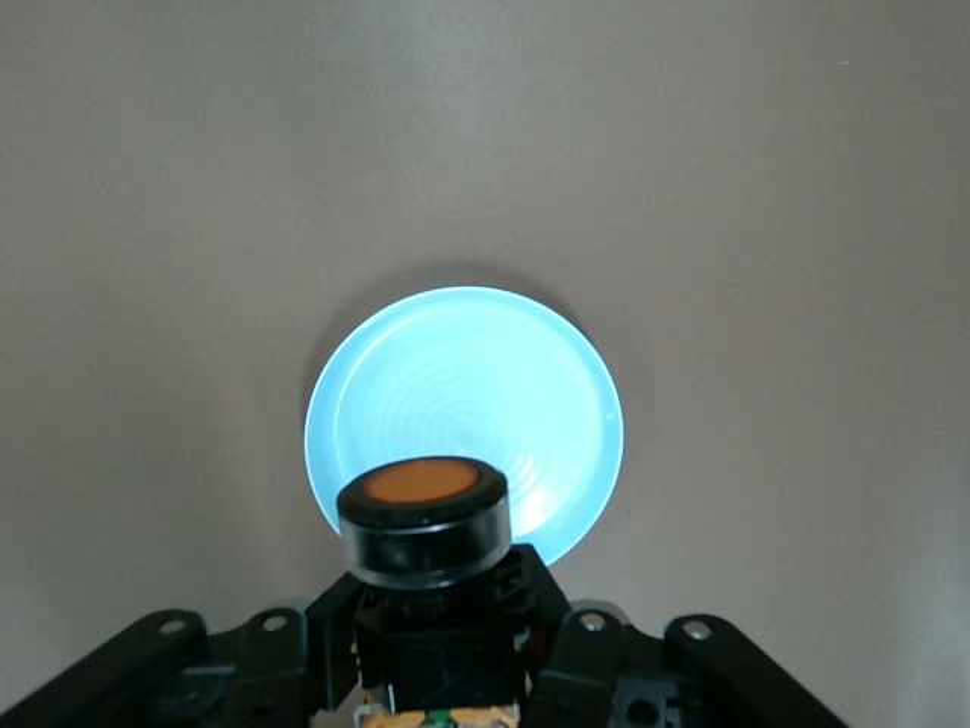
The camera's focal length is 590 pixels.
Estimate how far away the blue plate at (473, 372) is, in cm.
34.6
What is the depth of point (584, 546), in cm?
38.8
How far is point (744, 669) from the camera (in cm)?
10.2
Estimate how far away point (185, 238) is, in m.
0.322
